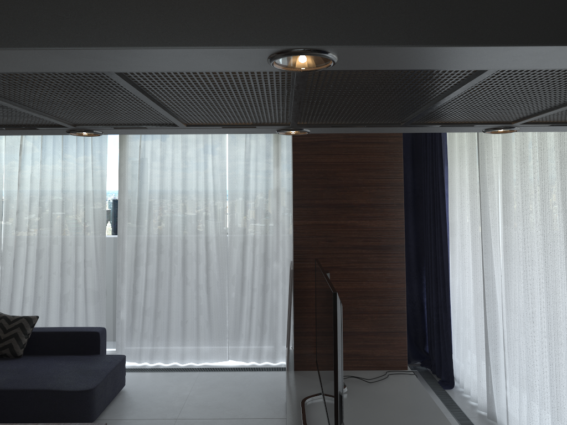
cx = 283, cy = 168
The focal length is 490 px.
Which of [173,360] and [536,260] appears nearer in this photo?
[536,260]

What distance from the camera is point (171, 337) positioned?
5.07 meters

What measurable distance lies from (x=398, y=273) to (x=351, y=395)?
2.95 ft

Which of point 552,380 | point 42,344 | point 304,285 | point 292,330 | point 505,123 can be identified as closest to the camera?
point 505,123

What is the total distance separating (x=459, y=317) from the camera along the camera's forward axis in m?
4.41

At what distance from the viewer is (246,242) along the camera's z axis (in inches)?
201

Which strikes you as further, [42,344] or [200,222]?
[200,222]

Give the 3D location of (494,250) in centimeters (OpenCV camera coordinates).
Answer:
(156, 61, 363)

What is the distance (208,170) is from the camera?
5.17 metres

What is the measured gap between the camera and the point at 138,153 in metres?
5.23

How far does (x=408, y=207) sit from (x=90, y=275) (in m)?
3.43

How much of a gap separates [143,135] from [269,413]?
9.81 feet

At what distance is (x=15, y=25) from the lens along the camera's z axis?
345mm

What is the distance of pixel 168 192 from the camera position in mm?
5201

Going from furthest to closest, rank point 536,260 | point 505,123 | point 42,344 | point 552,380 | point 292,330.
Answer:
point 292,330 > point 42,344 > point 536,260 > point 552,380 > point 505,123

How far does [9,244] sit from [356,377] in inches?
157

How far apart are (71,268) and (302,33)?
549 centimetres

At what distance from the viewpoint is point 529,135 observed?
313cm

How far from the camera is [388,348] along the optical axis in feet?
11.2

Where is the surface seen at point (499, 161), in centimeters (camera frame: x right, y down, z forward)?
(157, -5, 356)

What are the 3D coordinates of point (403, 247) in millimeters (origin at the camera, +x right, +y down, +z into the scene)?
(853, 558, 3464)

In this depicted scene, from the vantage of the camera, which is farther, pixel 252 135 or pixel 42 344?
pixel 252 135

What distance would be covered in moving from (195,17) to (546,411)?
345 cm
